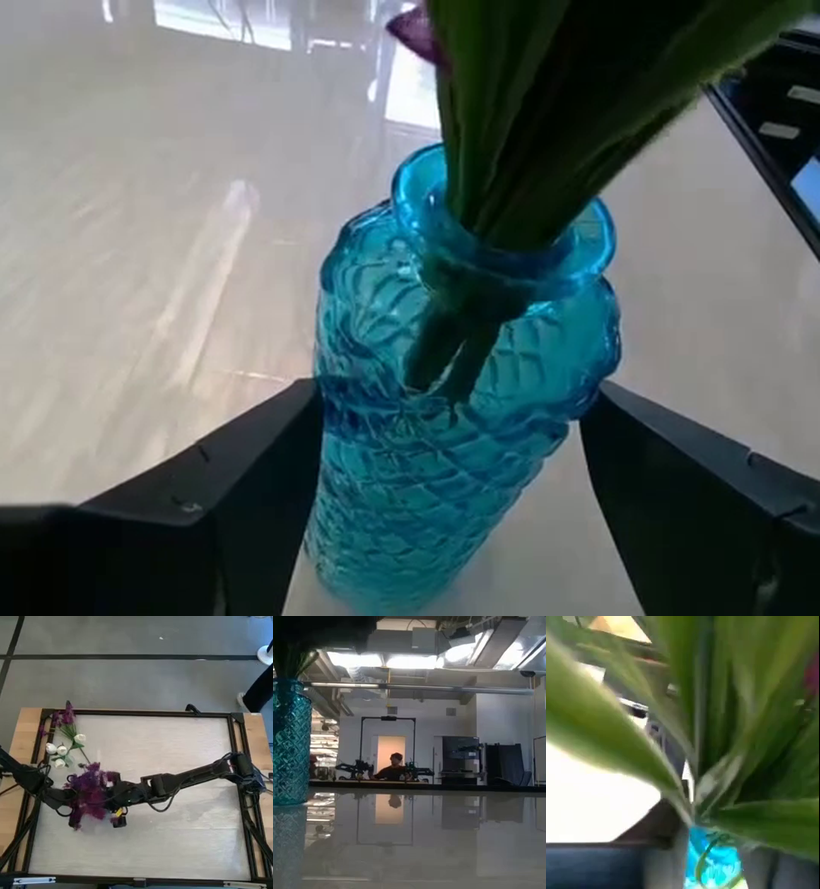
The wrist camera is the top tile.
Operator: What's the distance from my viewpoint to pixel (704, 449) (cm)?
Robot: 7.7 centimeters.
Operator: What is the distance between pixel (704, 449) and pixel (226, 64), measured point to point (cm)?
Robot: 42.3 centimeters.
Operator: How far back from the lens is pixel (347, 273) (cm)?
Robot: 9.2 centimeters.
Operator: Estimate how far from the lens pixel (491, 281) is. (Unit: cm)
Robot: 7.6 centimeters.
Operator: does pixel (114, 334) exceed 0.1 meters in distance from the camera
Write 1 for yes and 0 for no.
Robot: 1
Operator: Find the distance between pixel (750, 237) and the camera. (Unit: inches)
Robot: 14.5 inches.
